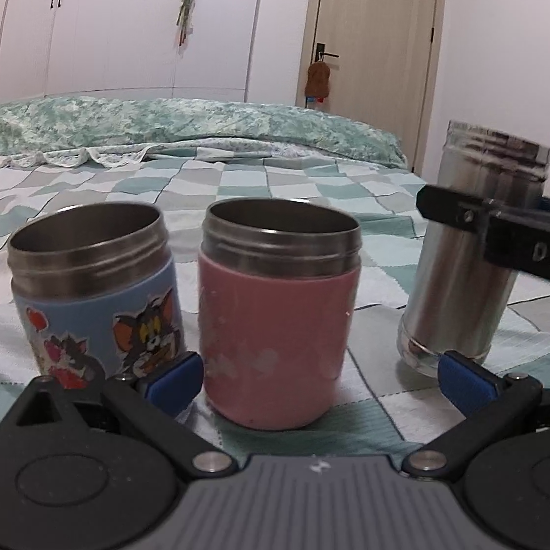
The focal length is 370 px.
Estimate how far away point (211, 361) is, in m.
0.17
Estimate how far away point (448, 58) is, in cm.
205.2
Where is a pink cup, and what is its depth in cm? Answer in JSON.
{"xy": [276, 314], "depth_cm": 15.2}
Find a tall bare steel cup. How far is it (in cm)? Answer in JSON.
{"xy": [470, 250], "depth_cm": 17.1}
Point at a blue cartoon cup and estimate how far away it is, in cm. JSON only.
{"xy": [98, 295], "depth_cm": 11.6}
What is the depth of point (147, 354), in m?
0.14
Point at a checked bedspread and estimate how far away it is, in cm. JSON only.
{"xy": [274, 181], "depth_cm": 75.0}
